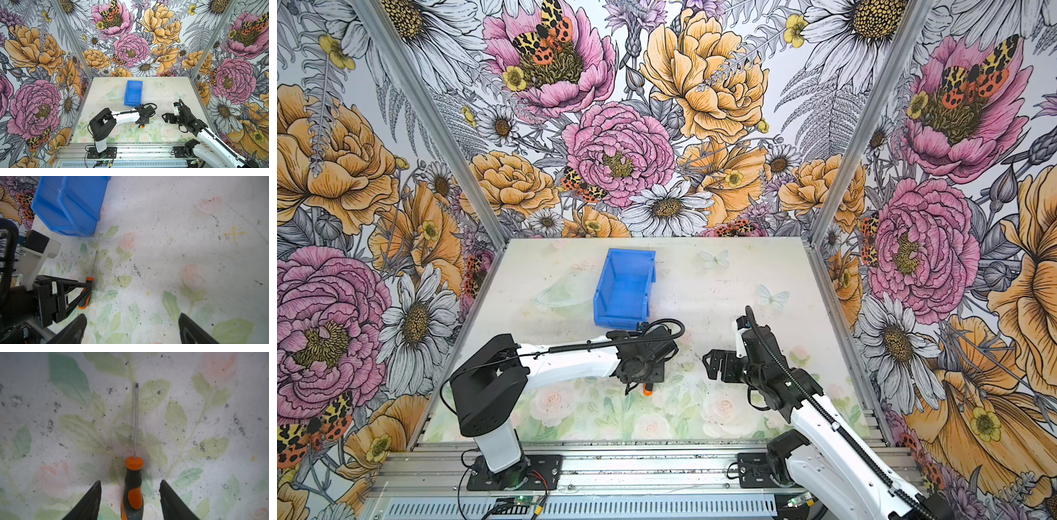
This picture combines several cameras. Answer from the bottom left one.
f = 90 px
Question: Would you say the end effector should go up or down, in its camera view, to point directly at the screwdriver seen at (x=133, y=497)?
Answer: down

